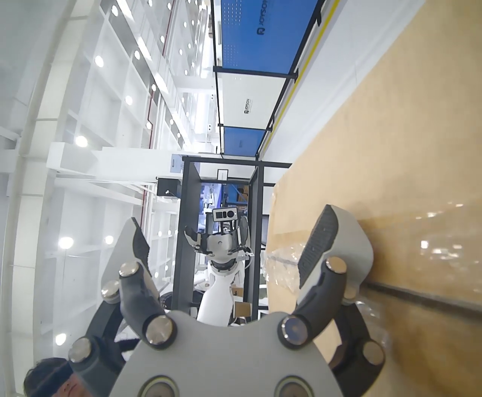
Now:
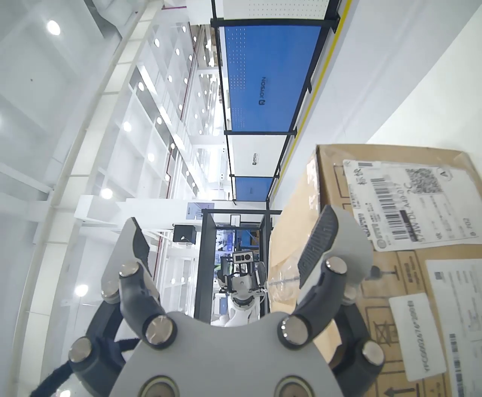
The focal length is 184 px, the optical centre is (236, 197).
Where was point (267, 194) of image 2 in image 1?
[257, 149]
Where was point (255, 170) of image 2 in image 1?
[246, 120]
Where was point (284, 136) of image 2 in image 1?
[283, 79]
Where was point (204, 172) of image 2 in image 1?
[190, 122]
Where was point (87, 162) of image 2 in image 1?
[54, 103]
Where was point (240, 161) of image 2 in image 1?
[230, 108]
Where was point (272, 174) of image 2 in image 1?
[264, 126]
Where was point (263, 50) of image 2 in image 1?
out of view
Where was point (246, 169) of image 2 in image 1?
[236, 118]
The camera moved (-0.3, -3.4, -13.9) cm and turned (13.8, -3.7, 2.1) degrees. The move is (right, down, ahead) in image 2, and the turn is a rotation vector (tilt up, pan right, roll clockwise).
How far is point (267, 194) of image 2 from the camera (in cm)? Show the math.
Same point in image 1: (257, 149)
Lens distortion: small
Corrected for the turn = (257, 149) rotated by (-13.8, 3.7, -2.1) degrees = (267, 193)
Shift in y = 193 - 194 = -1 px, too small to triangulate
Depth by eye ≈ 378.6 cm
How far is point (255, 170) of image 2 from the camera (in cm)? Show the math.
Same point in image 1: (246, 120)
Lens distortion: small
Corrected for the turn = (246, 120) rotated by (-13.8, 3.7, -2.1) degrees = (255, 167)
Shift in y = 167 - 170 = -3 px, too small to triangulate
Depth by eye ≈ 314.6 cm
